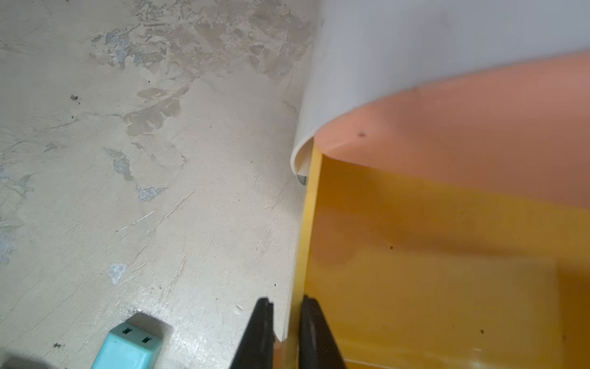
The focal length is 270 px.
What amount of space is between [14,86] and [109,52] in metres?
0.10

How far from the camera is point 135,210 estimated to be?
26.4 centimetres

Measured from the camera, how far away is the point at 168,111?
277 millimetres

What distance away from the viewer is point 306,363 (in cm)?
7.3

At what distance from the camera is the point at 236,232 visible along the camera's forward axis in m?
0.27

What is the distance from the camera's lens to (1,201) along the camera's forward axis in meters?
0.26

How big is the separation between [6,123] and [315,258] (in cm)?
33.4

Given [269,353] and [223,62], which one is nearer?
[269,353]

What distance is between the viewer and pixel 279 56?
11.49 inches

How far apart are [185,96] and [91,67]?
0.10 m

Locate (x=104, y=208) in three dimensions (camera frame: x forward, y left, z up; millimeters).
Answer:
(262, 184, -21)

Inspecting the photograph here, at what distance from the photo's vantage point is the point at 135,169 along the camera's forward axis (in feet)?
0.88

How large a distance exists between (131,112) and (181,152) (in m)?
0.07

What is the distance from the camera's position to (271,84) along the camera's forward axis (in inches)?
11.32

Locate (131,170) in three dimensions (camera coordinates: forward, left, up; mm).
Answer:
(267, 162, 13)

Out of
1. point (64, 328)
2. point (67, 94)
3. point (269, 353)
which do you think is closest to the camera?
point (269, 353)

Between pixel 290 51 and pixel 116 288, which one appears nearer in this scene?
pixel 116 288
